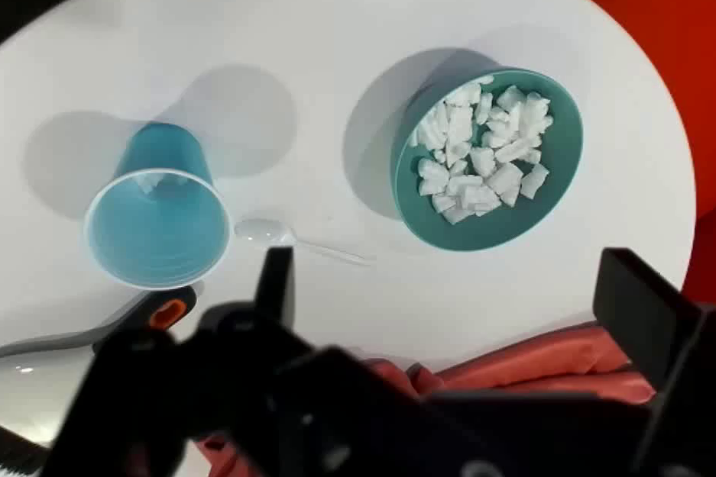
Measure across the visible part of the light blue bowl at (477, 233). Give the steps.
True size ≈ 16.6 cm
Edge pixels: (392, 175), (581, 144)
Apparent size = √((581 − 392)² + (175 − 144)²) = 192 px
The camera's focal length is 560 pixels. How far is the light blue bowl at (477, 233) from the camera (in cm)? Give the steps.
Depth = focal length × true size / apparent size = 560 × 16.6 / 192 = 48.4 cm
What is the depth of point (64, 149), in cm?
44.3
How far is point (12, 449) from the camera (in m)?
0.535
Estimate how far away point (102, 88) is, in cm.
42.7
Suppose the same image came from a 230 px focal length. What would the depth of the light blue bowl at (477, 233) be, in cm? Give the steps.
Depth = focal length × true size / apparent size = 230 × 16.6 / 192 = 19.9 cm
